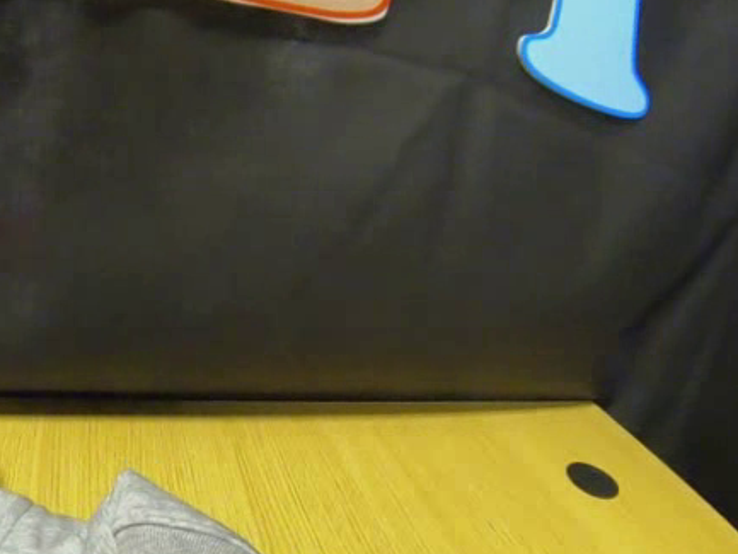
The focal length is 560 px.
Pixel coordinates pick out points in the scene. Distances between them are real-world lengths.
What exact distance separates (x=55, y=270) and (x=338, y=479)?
0.763 ft

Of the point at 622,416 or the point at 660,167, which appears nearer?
the point at 660,167

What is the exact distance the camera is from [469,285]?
0.407 meters

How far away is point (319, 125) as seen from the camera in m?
0.334

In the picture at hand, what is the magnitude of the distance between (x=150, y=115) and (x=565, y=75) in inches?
12.31

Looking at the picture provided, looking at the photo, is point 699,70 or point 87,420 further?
point 699,70

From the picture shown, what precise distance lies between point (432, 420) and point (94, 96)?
1.205ft

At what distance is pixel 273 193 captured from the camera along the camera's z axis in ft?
1.079

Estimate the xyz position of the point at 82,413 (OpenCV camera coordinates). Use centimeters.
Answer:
(-19.4, 9.7, 32.1)

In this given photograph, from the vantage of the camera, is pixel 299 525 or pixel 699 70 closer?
pixel 299 525

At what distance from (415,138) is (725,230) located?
16.12 inches

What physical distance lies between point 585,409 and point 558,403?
36mm

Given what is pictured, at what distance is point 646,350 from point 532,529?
0.309 m

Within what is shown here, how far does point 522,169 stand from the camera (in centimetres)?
41.0

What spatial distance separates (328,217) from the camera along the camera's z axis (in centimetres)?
34.9

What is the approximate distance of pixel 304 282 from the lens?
351 mm

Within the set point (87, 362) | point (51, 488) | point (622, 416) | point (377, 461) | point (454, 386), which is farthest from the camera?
point (622, 416)

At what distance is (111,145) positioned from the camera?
0.280 m

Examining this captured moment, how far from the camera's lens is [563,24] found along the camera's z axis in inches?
15.33

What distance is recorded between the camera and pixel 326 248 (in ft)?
1.155

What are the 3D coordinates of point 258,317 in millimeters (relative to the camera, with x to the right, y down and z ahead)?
(-71, 29, 346)

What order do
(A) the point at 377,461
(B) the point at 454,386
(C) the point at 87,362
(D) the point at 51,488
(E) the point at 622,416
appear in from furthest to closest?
1. (E) the point at 622,416
2. (B) the point at 454,386
3. (A) the point at 377,461
4. (C) the point at 87,362
5. (D) the point at 51,488

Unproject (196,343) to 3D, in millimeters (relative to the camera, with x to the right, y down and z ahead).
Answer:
(-109, 45, 333)
